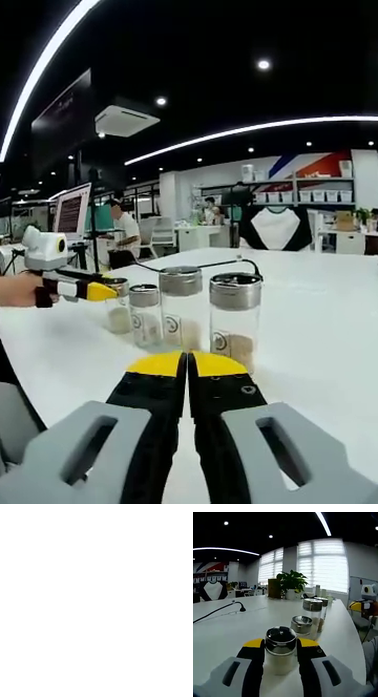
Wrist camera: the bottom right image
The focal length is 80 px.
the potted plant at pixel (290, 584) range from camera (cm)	92.2
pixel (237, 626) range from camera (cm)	26.3
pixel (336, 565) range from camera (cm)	181.3
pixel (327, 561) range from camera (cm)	195.2
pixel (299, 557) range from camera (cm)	248.5
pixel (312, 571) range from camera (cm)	230.6
